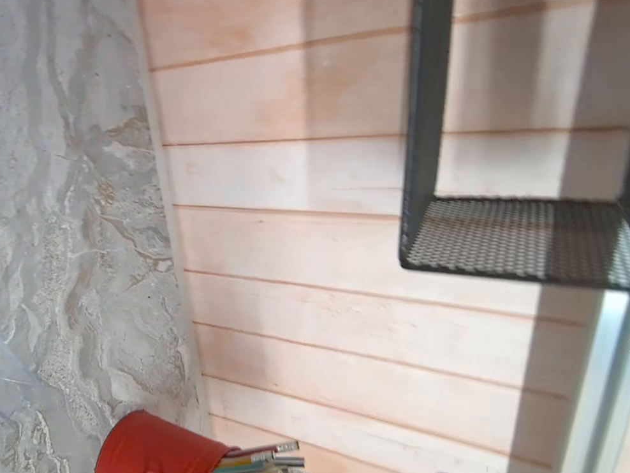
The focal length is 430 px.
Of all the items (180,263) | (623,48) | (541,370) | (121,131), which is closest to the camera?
(623,48)

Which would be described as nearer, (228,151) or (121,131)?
(121,131)

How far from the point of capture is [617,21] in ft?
1.055

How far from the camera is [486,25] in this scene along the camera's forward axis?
0.338 m

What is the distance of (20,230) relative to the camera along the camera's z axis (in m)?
0.276

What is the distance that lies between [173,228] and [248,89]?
6.69 inches

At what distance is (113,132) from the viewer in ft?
1.166

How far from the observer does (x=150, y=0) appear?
397 mm

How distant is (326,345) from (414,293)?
110 millimetres

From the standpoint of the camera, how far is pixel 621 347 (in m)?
0.341

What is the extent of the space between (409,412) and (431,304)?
12.4cm

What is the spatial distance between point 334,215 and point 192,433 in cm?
23.5

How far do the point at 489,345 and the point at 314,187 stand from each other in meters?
0.202

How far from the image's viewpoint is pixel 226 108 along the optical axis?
16.35 inches

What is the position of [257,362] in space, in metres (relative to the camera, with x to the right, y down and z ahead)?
(-0.073, 0.145, 0.519)

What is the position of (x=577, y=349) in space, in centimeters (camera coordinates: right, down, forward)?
(20.2, 8.6, 40.1)

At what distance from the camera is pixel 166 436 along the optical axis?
1.220ft

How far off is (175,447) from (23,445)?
12.7 centimetres

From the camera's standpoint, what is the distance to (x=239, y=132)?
0.420 m

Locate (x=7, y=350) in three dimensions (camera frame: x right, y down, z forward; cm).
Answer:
(-22.5, 7.9, 27.0)

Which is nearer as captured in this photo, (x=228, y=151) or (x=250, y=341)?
(x=228, y=151)

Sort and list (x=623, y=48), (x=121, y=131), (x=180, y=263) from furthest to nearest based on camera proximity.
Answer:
(x=180, y=263) → (x=121, y=131) → (x=623, y=48)

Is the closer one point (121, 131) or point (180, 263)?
point (121, 131)
